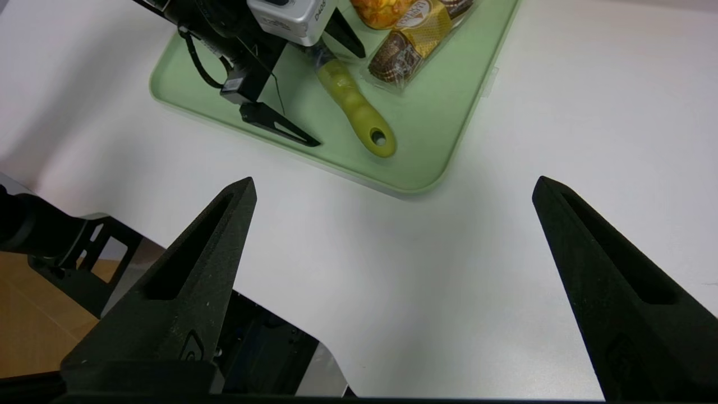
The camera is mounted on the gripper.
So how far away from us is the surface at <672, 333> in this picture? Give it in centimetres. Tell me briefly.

The depth is 6.3 cm.

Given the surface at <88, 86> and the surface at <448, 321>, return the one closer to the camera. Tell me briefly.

Going with the surface at <448, 321>.

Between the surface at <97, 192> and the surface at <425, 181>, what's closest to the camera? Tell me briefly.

Going with the surface at <425, 181>.

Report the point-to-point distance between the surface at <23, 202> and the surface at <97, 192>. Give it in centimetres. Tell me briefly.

That's roughly 17.0 cm.

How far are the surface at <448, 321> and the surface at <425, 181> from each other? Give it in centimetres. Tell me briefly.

About 11.7 cm, straight-line.

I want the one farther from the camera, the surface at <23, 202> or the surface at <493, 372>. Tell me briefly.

Looks like the surface at <23, 202>.

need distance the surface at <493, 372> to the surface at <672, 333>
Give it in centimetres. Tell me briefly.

~23.0 cm

